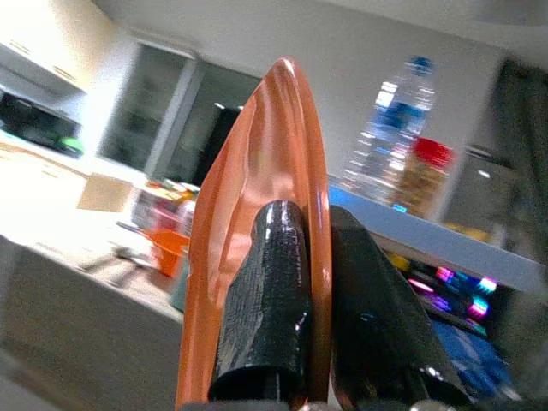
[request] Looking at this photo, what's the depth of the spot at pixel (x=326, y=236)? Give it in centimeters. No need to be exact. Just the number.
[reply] 7
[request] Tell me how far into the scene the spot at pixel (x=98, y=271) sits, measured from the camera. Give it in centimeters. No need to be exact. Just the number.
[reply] 47
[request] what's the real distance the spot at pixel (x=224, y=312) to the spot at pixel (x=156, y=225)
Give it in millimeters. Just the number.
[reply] 800
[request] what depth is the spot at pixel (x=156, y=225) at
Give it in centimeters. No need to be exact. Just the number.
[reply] 82
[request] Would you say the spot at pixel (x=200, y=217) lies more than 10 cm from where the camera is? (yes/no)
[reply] Yes.
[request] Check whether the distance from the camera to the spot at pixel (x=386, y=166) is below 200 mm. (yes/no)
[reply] No.
